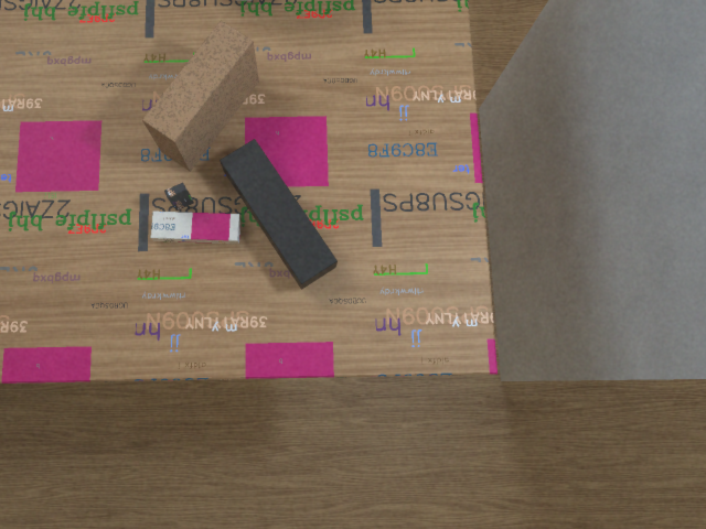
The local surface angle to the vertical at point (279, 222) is 90°.
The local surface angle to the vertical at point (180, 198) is 1°.
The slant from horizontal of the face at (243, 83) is 90°.
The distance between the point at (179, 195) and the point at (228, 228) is 7 centimeters.
